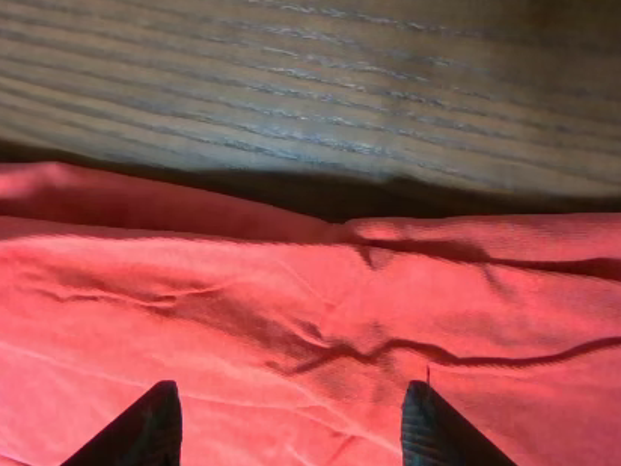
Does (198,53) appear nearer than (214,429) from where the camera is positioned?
Yes

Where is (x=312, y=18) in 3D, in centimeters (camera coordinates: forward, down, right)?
(14.6, -6.4, 0.1)

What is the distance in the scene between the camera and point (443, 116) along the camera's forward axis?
0.490 ft

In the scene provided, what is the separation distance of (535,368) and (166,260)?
4.83 inches

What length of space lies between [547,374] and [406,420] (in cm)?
8.3

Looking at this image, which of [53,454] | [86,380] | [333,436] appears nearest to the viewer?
[333,436]

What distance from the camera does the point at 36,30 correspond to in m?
0.165

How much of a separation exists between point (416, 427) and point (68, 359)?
6.22 inches

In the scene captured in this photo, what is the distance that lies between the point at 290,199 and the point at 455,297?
0.063m

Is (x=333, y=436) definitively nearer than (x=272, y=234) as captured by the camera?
No

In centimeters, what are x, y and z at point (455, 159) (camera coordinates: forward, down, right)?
(15.3, -2.3, 4.5)

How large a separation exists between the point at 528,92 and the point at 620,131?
0.092 ft

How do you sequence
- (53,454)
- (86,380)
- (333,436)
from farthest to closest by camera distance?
1. (53,454)
2. (86,380)
3. (333,436)

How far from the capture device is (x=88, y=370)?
0.637ft

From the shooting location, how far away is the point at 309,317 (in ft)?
0.512

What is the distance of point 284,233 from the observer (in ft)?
0.516

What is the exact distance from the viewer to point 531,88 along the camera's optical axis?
0.464 feet

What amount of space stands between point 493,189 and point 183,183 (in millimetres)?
105

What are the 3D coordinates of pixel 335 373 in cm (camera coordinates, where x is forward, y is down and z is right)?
(15.3, 4.4, 0.8)

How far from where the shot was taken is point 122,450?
6.5 centimetres

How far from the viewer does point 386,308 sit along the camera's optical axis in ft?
0.496

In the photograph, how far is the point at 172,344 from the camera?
168 millimetres

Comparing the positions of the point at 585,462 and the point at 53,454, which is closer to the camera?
the point at 585,462
